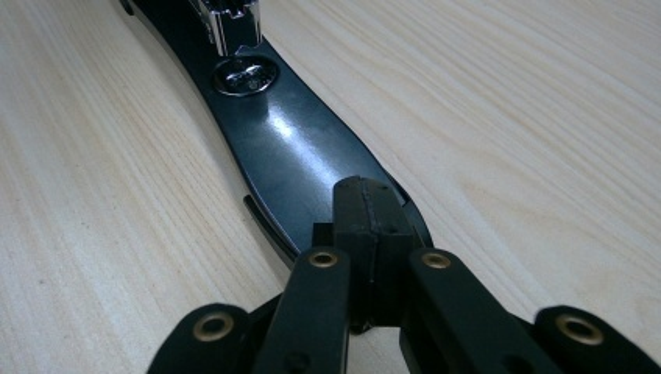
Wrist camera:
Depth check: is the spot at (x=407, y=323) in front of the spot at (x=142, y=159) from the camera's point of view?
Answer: Yep
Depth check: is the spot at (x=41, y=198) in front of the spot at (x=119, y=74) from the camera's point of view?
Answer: Yep
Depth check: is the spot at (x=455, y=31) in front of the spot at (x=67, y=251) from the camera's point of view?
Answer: Nope
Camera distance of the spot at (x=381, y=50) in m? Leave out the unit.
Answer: 0.180
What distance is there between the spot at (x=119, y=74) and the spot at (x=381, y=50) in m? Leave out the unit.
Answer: 0.129
